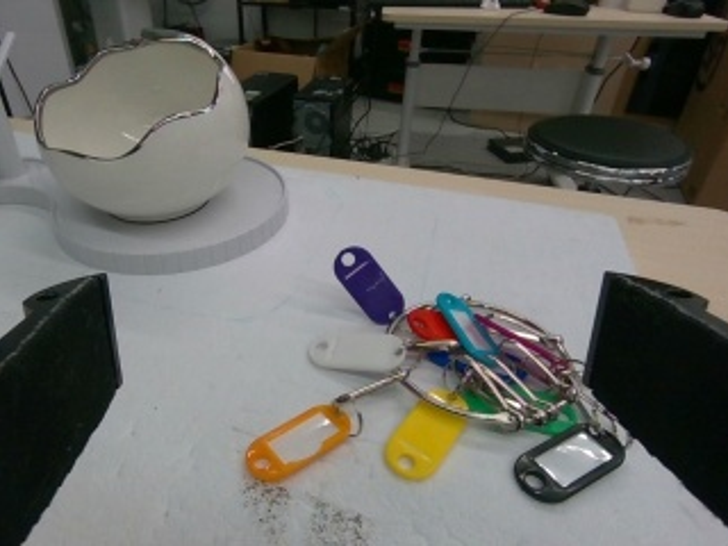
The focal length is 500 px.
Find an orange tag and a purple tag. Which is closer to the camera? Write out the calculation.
Orange tag: pixel (296, 444), depth ≈ 20.2 cm
Purple tag: pixel (360, 274), depth ≈ 25.7 cm
Compare the depths: 20.2 < 25.7
Closer: orange tag
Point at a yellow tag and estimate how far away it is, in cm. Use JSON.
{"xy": [424, 437], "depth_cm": 20.4}
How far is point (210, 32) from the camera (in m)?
3.151
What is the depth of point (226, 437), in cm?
20.7
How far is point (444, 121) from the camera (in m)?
2.432
